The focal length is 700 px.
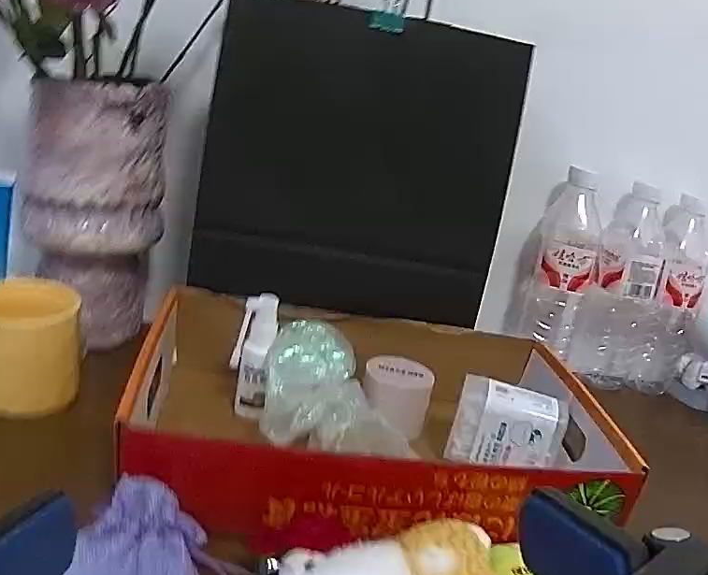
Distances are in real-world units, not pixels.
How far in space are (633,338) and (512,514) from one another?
0.377 meters

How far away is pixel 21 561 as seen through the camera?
10.4cm

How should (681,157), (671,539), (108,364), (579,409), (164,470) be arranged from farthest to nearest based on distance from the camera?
(681,157) > (108,364) > (579,409) > (164,470) > (671,539)

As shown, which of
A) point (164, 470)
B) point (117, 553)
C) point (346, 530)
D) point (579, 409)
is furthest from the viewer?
point (579, 409)

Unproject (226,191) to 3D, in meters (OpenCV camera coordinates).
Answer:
(-0.102, -0.078, 0.555)

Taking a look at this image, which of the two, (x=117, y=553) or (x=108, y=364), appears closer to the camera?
(x=117, y=553)

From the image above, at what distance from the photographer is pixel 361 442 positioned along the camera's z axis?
44.6 cm

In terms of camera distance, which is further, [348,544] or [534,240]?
[534,240]

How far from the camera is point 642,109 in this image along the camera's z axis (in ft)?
2.248

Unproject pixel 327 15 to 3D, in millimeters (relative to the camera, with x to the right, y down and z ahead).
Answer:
(-18, -216, 526)

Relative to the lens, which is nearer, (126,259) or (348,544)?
(348,544)

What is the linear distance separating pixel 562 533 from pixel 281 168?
46.7 cm

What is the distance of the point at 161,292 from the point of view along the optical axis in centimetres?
69.2

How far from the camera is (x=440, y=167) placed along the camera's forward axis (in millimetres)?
565

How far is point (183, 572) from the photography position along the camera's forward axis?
12.73 inches

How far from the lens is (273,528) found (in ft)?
1.275

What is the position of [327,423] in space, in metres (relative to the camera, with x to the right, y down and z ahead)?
(-0.017, 0.089, 0.453)

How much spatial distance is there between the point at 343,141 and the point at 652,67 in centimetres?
36.7

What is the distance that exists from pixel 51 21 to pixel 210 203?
0.200 meters

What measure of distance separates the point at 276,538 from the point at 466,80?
37.7 cm

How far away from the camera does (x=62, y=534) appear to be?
0.121 m

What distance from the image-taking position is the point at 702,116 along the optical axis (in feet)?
2.269

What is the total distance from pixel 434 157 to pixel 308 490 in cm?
30.0
